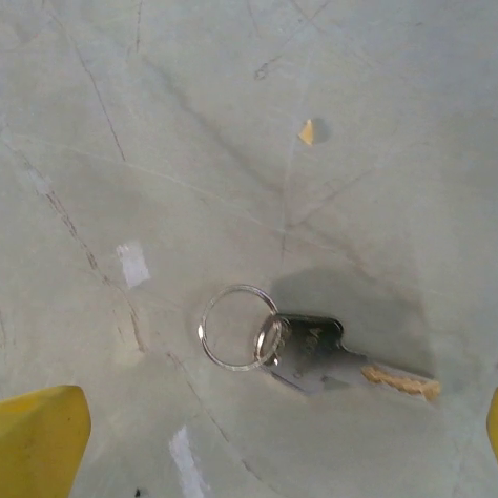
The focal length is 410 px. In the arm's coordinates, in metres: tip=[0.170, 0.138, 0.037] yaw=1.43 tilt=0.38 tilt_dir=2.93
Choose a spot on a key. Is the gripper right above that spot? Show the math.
Key: at (310, 356)
Going straight down, the gripper lands at: (285, 372)
Error right in the picture ~ 0.007 m
Error up in the picture ~ 0.004 m
Picture right, in the arm's axes = (cos(yaw), sin(yaw)) = (cos(1.43), sin(1.43)) = (0.140, 0.990)
Picture up, in the arm's axes = (-sin(yaw), cos(yaw)) = (-0.990, 0.140)
Move = error right * picture right + error up * picture up = 0.007 * (0.140, 0.990) + 0.004 * (-0.990, 0.140) = (-0.003, 0.007) m
New position = tip + move = (0.170, 0.138) + (-0.003, 0.007) = (0.167, 0.145) m
Length of the move = sqrt((-0.003)**2 + 0.007**2) = 0.008 m
Lined up (within 0.02 m)? 0.008 < 0.02, so yes
